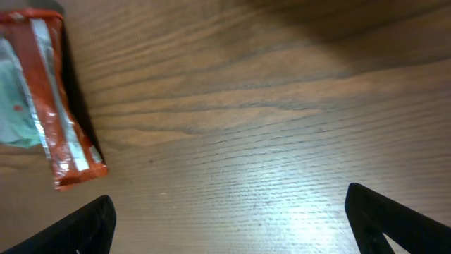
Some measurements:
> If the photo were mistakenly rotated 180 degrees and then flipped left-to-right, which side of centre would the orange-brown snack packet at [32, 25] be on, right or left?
left
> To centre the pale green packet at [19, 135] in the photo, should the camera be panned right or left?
left
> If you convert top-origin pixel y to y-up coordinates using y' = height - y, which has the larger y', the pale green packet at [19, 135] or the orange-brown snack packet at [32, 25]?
the orange-brown snack packet
